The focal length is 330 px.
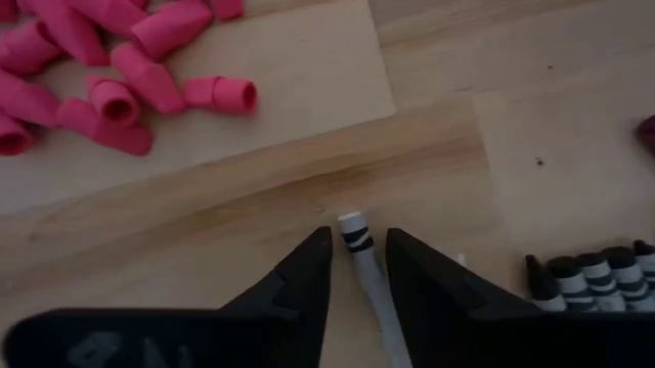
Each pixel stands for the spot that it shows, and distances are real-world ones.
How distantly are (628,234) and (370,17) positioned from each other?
4.43 inches

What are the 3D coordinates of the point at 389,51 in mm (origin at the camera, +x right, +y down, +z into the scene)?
(20, -44, 108)

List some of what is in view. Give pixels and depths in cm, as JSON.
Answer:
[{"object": "desk", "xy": [308, 174], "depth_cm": 10.9}]

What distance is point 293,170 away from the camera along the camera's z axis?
0.359ft

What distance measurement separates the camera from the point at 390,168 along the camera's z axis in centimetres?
10.9

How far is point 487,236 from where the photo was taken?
110mm

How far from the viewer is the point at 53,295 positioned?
110mm

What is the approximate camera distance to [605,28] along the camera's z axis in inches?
4.26

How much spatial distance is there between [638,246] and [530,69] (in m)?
0.068

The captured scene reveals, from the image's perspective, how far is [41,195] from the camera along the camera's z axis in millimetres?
109

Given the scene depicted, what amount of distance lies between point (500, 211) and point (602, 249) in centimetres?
3.7

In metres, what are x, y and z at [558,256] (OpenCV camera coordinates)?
(0.077, 0.023, 0.110)

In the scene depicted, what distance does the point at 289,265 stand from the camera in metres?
0.077

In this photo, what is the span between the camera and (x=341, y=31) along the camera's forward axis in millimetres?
108

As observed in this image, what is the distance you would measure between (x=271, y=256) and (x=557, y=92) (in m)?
0.109
